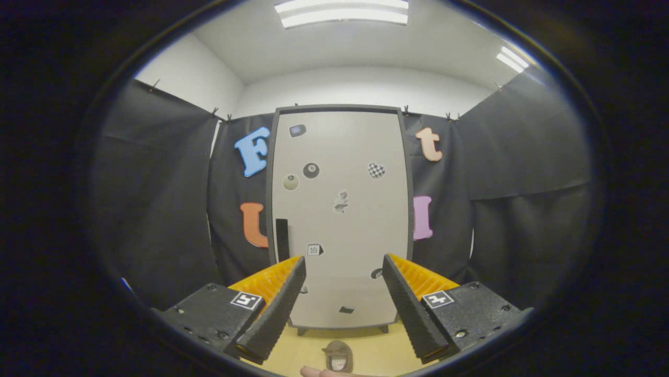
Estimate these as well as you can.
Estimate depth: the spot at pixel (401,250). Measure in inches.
15.7
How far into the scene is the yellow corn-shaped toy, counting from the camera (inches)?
no yellow corn-shaped toy in this image
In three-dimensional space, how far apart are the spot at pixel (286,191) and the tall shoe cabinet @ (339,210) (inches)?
5.7
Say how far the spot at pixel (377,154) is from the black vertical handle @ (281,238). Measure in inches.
14.0
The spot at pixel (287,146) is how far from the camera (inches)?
17.1
